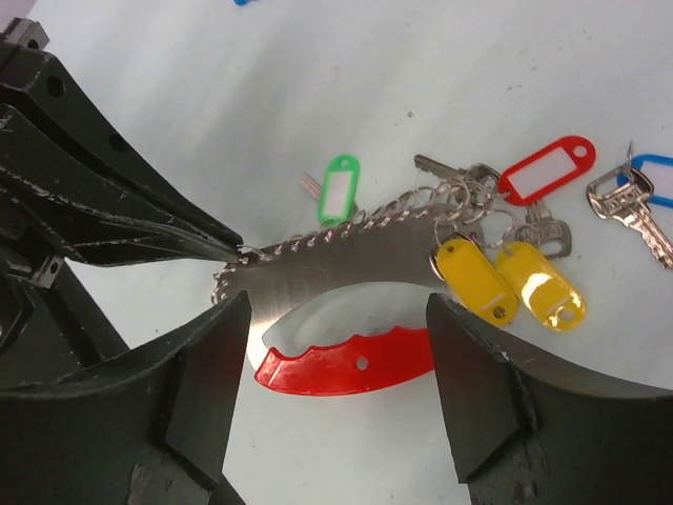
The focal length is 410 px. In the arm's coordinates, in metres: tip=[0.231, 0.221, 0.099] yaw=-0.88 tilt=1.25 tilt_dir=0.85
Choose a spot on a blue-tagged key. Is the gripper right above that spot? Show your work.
Blue-tagged key: pixel (657, 167)
Where the gripper would land: (404, 329)
Offset right in the image: about 0.124 m
Offset up in the image: about 0.066 m
Image right, in the arm's axes = (cos(yaw), sin(yaw)) = (cos(-0.88), sin(-0.88)) = (0.637, -0.771)
Image up, in the arm's axes = (-sin(yaw), cos(yaw)) = (0.771, 0.637)
Move = offset right * image right + offset up * image up = 0.124 * (0.637, -0.771) + 0.066 * (0.771, 0.637) = (0.130, -0.054) m
Target = tip + move = (0.231, 0.221) + (0.130, -0.054) = (0.361, 0.167) m
Length of the move = sqrt(0.130^2 + (-0.054)^2) = 0.141 m
Lined up (within 0.02 m)? 0.141 >= 0.02, so no
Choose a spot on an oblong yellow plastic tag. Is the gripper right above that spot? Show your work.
Oblong yellow plastic tag: pixel (550, 297)
Where the gripper would land: (404, 329)
Offset right in the image: about 0.071 m
Offset up in the image: about 0.010 m
Image right, in the arm's axes = (cos(yaw), sin(yaw)) = (cos(-0.88), sin(-0.88)) = (0.637, -0.771)
Image up, in the arm's axes = (-sin(yaw), cos(yaw)) = (0.771, 0.637)
Move = offset right * image right + offset up * image up = 0.071 * (0.637, -0.771) + 0.010 * (0.771, 0.637) = (0.053, -0.048) m
Target = tip + move = (0.231, 0.221) + (0.053, -0.048) = (0.284, 0.173) m
Length of the move = sqrt(0.053^2 + (-0.048)^2) = 0.072 m
Lined up (within 0.02 m)? 0.072 >= 0.02, so no
